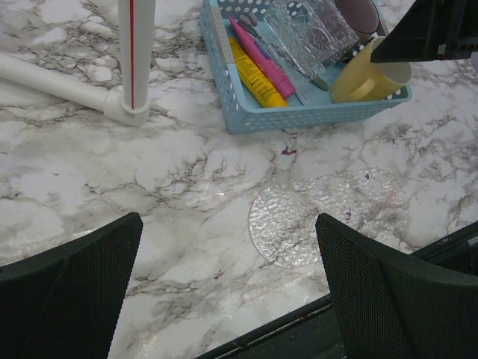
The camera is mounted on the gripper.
Q1. If the two objects switched spots, which would shift left in the camera's view, the yellow mug or the pink tube at (252, 48)?
(a) the pink tube
(b) the yellow mug
A1. (b)

Q2. Turning the photo 90 degrees so its left edge becomes the bottom, would the yellow mug be above or below the gripper?
(a) above
(b) below
A2. (a)

